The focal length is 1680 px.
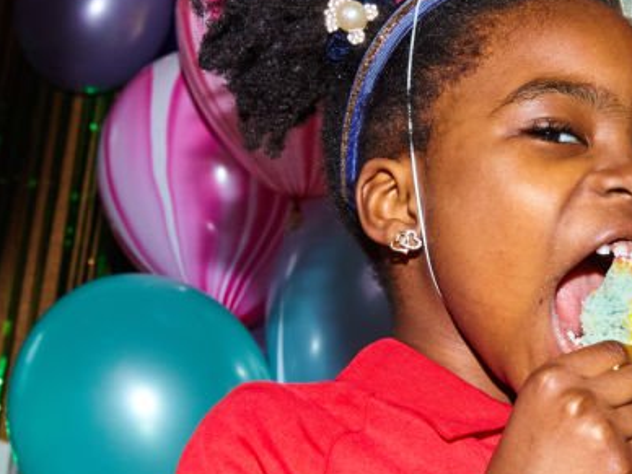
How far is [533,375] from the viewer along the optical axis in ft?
3.39

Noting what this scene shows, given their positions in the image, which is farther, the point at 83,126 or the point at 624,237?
the point at 83,126

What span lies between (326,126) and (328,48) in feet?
0.25

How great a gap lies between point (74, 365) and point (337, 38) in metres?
1.08

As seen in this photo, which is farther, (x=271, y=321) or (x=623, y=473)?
(x=271, y=321)

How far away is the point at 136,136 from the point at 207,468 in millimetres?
1755

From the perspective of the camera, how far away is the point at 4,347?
3.40 meters

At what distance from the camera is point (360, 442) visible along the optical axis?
120 centimetres

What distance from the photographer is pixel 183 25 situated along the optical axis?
2511mm

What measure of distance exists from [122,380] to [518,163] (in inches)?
52.9

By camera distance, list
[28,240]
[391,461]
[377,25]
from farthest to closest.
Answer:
[28,240] → [377,25] → [391,461]

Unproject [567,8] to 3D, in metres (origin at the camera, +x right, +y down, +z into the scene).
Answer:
(0.19, -0.18, 1.28)

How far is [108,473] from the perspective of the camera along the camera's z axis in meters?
2.43

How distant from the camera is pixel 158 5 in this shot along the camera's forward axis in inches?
129

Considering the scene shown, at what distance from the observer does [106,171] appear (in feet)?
9.83

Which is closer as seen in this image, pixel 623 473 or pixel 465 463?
pixel 623 473

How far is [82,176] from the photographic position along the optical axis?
3.54 metres

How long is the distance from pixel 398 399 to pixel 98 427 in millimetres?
1255

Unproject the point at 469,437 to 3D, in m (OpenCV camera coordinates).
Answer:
(0.11, 0.15, 1.22)

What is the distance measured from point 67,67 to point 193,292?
3.07 ft

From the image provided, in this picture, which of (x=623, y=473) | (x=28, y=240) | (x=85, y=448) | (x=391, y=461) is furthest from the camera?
(x=28, y=240)

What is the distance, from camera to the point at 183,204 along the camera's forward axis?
2.85 m

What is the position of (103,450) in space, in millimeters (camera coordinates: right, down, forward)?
(-298, 302, 2427)
